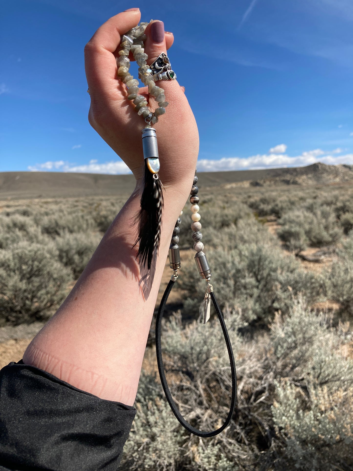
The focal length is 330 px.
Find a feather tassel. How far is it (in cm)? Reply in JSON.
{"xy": [149, 228], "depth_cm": 27.1}
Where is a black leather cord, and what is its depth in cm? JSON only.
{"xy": [163, 374], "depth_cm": 36.5}
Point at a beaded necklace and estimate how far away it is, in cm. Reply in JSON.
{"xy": [156, 209], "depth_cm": 27.0}
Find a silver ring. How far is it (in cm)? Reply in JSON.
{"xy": [162, 69], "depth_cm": 29.4}
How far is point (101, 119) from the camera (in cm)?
29.1
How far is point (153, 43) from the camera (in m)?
0.31
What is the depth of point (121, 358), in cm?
25.0
